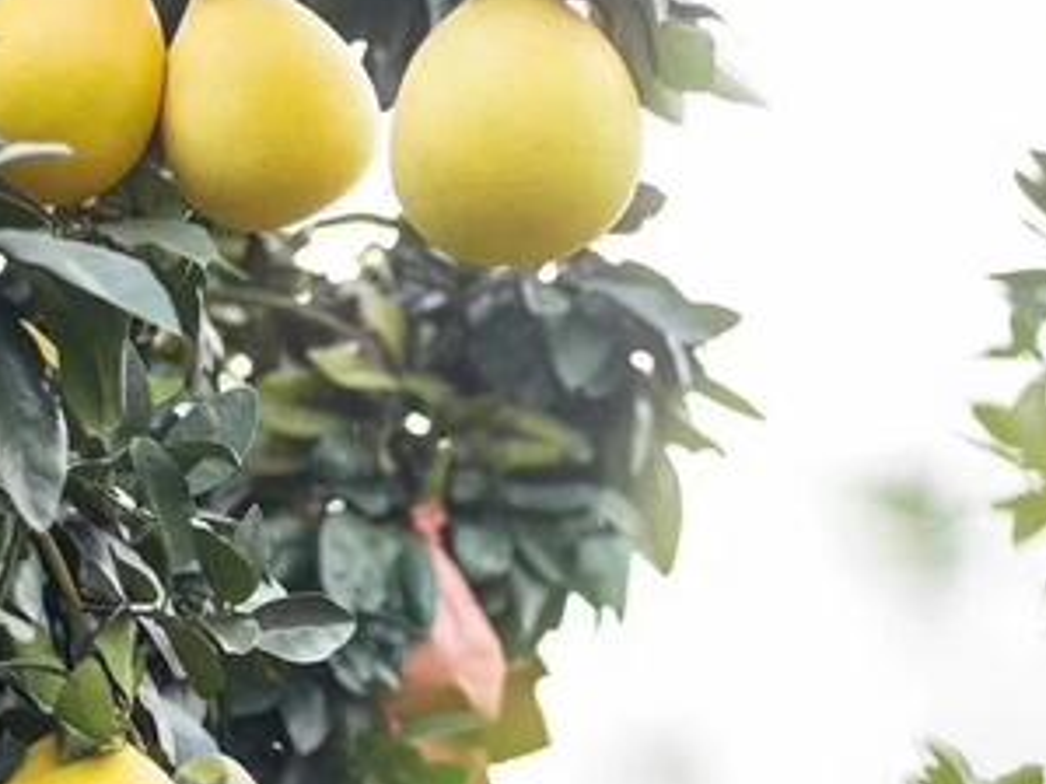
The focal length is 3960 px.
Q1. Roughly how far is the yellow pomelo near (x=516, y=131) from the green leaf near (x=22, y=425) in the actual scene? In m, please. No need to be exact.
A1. Roughly 0.38 m

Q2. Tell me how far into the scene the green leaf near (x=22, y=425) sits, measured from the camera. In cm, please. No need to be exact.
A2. Roughly 208 cm

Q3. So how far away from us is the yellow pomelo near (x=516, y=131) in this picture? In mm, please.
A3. Roughly 2295 mm

